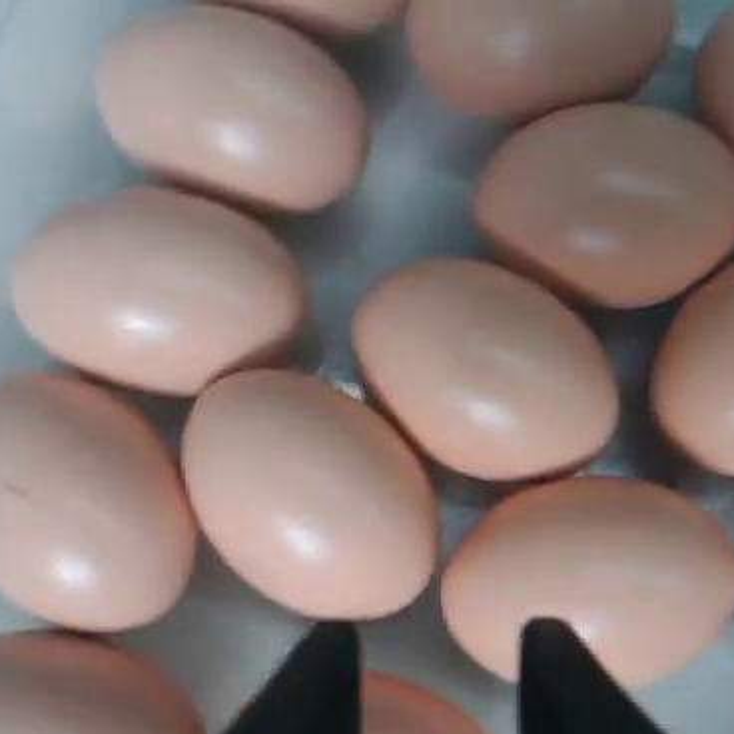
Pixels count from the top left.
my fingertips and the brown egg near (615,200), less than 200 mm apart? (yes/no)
Yes

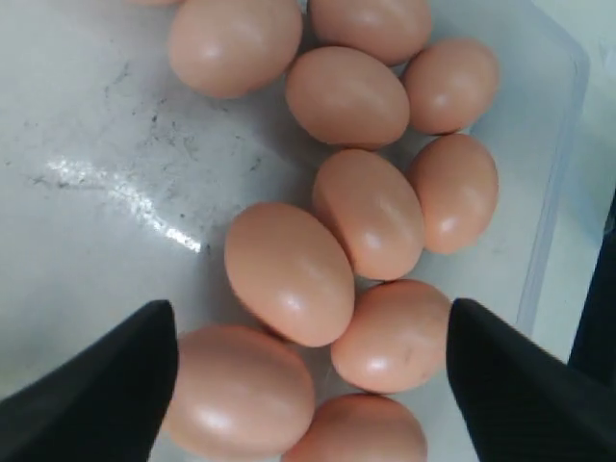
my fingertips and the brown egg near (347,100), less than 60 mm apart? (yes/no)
No

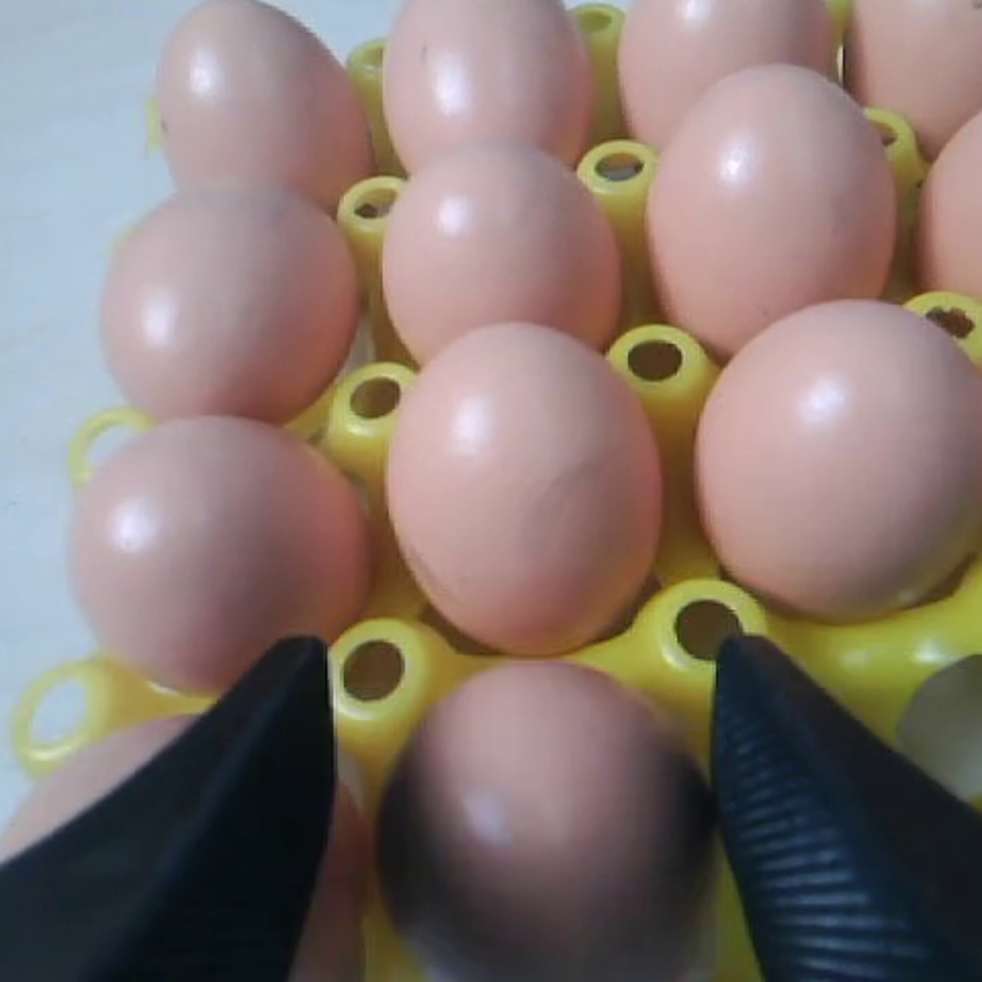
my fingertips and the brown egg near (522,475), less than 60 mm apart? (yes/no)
Yes

